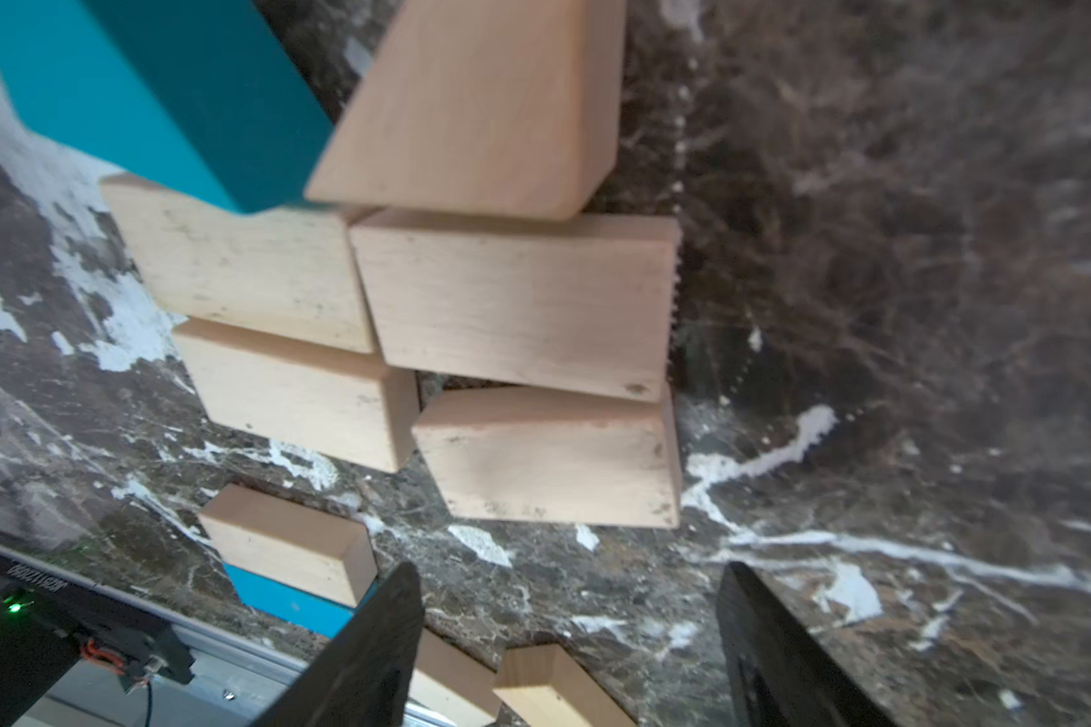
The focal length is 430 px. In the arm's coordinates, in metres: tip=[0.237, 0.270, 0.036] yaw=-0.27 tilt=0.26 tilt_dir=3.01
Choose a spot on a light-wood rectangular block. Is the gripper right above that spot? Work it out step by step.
Light-wood rectangular block: pixel (531, 454)
Where the gripper would land: (597, 489)
Error right in the picture ~ -0.012 m
Error up in the picture ~ 0.022 m
Picture right, in the arm's axes = (cos(yaw), sin(yaw)) = (cos(-0.27), sin(-0.27)) = (0.964, -0.267)
Picture up, in the arm's axes = (-sin(yaw), cos(yaw)) = (0.267, 0.964)
Move = error right * picture right + error up * picture up = -0.012 * (0.964, -0.267) + 0.022 * (0.267, 0.964) = (-0.006, 0.024) m
Target = tip + move = (0.237, 0.270) + (-0.006, 0.024) = (0.231, 0.294) m
Distance to move = sqrt((-0.006)**2 + 0.024**2) = 0.025 m
Lined up (within 0.02 m)? 0.025 >= 0.02, so no
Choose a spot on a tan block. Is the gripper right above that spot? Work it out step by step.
Tan block: pixel (274, 538)
Where the gripper would land: (597, 489)
Error right in the picture ~ -0.110 m
Error up in the picture ~ -0.038 m
Picture right, in the arm's axes = (cos(yaw), sin(yaw)) = (cos(-0.27), sin(-0.27)) = (0.964, -0.267)
Picture up, in the arm's axes = (-sin(yaw), cos(yaw)) = (0.267, 0.964)
Move = error right * picture right + error up * picture up = -0.110 * (0.964, -0.267) + (-0.038) * (0.267, 0.964) = (-0.116, -0.007) m
Target = tip + move = (0.237, 0.270) + (-0.116, -0.007) = (0.121, 0.263) m
Distance to move = sqrt((-0.116)**2 + (-0.007)**2) = 0.116 m
Lined up (within 0.02 m)? 0.116 >= 0.02, so no
